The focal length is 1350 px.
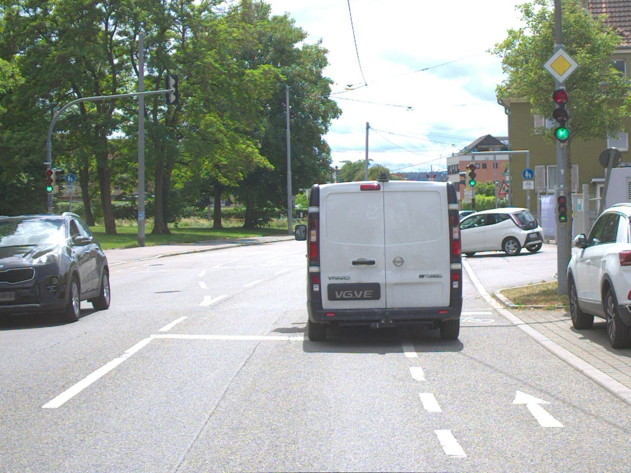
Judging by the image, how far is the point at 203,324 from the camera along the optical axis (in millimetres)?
18856

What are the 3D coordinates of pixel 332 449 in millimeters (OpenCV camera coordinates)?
(112, 1383, 8814)

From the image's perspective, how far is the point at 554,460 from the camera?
27.8 feet

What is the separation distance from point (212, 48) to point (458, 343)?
5810 cm

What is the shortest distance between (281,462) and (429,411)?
2402mm

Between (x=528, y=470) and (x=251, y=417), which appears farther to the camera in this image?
(x=251, y=417)

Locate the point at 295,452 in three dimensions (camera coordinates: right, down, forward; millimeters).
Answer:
(-133, 1398, 8798)

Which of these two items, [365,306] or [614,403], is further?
[365,306]

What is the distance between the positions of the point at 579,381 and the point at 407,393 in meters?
1.89

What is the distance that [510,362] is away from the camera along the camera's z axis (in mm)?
14065

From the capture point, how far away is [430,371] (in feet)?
43.8

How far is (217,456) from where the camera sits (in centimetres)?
858

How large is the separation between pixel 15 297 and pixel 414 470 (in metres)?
12.7

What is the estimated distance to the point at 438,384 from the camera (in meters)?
12.3

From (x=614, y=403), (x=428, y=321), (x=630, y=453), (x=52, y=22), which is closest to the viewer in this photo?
(x=630, y=453)

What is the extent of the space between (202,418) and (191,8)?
214 feet

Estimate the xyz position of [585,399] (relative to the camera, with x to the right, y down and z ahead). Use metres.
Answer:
(2.25, 1.35, 11.23)

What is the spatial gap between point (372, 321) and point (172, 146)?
62295mm

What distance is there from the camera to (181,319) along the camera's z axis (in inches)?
771

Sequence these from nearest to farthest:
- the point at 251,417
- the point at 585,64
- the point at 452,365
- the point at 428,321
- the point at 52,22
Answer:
the point at 251,417 → the point at 452,365 → the point at 428,321 → the point at 585,64 → the point at 52,22

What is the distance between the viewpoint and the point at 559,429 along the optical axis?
9.74 metres

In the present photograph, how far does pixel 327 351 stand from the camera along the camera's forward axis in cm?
1537
